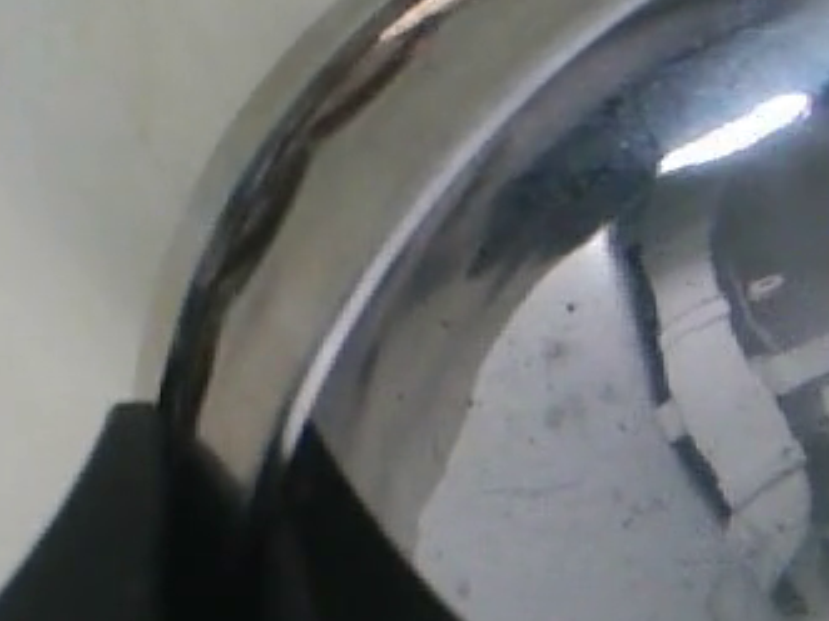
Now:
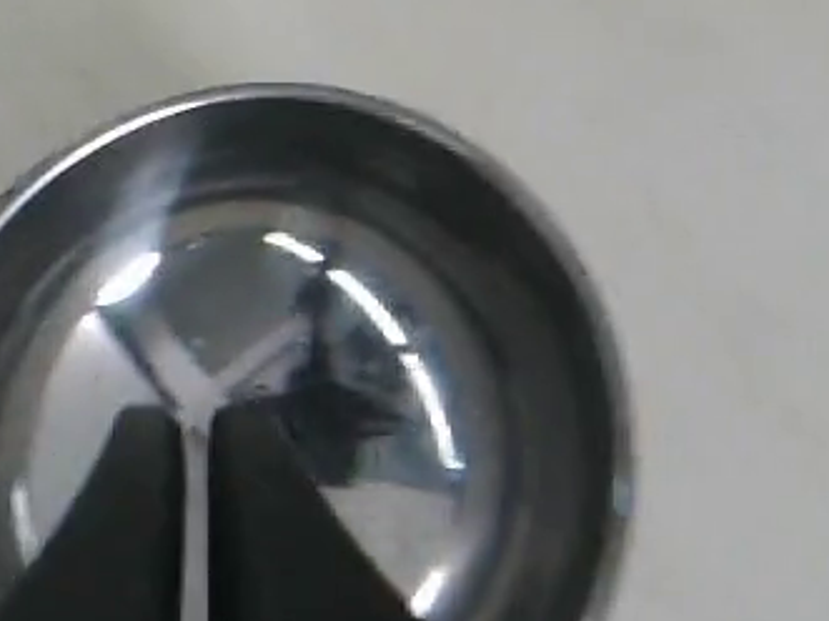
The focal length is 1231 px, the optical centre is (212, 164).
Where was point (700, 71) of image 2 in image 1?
out of view
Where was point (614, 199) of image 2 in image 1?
out of view
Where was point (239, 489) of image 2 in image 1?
on the gripper
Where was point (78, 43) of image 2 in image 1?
out of view
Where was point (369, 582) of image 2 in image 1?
on the gripper
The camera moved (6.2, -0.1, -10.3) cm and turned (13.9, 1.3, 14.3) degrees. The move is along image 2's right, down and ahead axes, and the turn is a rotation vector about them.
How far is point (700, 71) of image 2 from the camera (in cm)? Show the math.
Same point in image 1: out of view, so can't triangulate
Depth by eye: about 34.8 cm
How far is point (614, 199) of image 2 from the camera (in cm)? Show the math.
Same point in image 1: out of view, so can't triangulate
Depth by eye: about 33.7 cm
